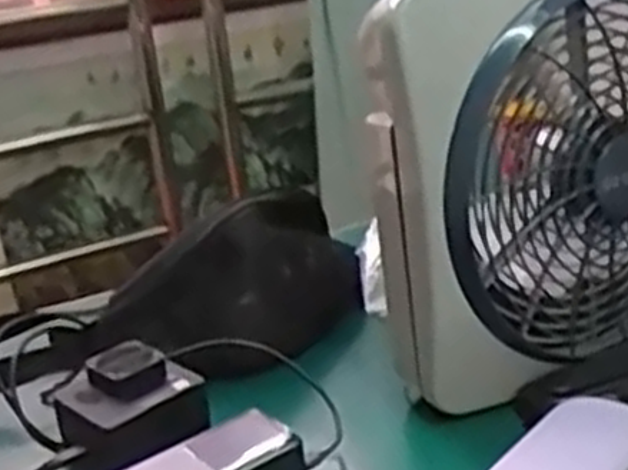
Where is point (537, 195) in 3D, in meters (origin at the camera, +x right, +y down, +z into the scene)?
(0.148, -0.026, 0.660)

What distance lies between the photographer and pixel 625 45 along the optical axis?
0.662m

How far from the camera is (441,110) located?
611 mm

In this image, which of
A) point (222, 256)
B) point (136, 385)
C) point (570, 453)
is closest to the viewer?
point (570, 453)

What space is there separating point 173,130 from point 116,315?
1171mm

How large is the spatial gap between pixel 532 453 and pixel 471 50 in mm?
242

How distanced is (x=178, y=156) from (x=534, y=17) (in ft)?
4.608

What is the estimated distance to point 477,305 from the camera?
2.220 ft

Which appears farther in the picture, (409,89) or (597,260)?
(597,260)

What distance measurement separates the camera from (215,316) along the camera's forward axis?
0.812 metres

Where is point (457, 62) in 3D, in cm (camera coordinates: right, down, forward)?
(8.7, -10.5, 60.5)

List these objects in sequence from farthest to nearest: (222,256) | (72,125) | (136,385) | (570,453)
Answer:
(72,125)
(222,256)
(136,385)
(570,453)

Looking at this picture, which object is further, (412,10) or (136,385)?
(136,385)

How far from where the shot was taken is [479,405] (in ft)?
2.298

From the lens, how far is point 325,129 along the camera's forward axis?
1959mm

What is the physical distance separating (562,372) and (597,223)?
105 millimetres

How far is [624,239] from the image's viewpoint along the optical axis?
699 mm

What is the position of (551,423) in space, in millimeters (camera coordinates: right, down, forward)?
(145, 115, 611)

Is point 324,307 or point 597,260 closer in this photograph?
point 597,260

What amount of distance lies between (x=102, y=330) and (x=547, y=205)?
355 mm

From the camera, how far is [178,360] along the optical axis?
735 millimetres

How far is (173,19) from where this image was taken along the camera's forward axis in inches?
78.72

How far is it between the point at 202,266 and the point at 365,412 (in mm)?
172
